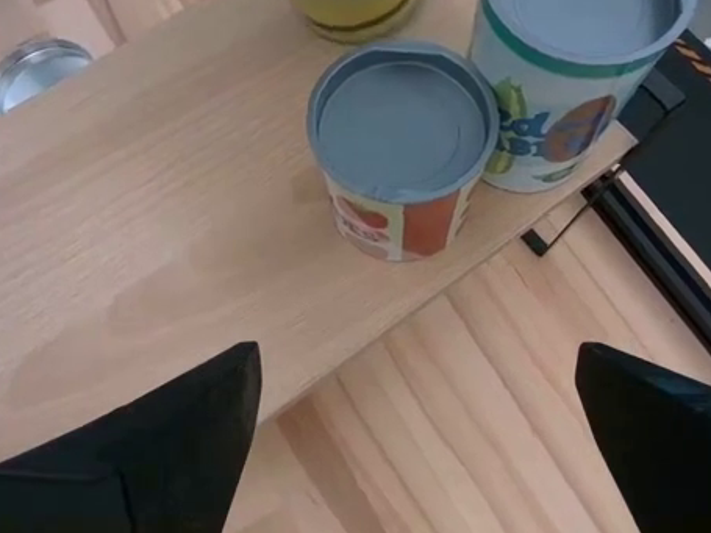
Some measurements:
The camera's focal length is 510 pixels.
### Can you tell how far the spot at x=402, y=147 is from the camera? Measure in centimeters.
18.0

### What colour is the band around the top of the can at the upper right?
The band is green.

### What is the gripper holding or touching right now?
Nothing, its jaws are open

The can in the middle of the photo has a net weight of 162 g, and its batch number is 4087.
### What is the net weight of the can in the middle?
162 g

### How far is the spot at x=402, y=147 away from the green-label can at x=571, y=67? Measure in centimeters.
6.0

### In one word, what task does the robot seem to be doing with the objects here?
Grasping

